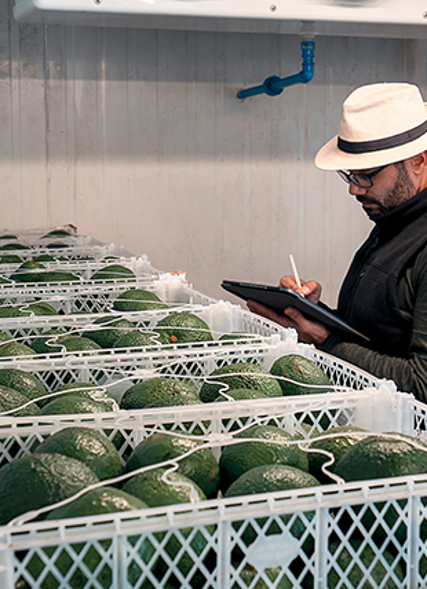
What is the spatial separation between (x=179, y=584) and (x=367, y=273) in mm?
1714

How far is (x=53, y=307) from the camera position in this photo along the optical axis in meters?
2.42

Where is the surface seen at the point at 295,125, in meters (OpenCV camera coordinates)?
(0.35, -0.72, 4.70)

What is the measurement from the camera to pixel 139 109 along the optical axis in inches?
177

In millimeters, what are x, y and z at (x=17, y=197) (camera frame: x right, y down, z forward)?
(-780, -386, 4383)

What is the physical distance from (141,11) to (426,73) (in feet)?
5.93

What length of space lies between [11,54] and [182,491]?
11.1ft

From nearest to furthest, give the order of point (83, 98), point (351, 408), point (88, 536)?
1. point (88, 536)
2. point (351, 408)
3. point (83, 98)

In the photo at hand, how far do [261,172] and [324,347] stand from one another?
80.9 inches

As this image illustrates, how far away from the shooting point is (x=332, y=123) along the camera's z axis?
15.6 ft

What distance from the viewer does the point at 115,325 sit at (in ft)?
7.03

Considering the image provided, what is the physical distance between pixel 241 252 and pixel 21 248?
145 cm

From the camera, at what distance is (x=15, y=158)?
4364 mm

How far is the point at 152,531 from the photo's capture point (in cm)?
113

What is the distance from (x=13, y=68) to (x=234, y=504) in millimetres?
3441

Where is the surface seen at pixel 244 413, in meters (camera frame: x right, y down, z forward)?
(0.04, 0.17, 1.55)

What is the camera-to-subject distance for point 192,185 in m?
4.59

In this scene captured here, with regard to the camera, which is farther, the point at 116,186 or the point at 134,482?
the point at 116,186

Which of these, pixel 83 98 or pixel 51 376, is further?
pixel 83 98

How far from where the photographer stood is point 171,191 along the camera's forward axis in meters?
4.57

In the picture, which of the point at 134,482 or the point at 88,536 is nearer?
the point at 88,536

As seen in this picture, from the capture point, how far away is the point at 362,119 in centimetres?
282

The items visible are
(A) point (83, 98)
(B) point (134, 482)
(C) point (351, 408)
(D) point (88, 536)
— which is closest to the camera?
(D) point (88, 536)
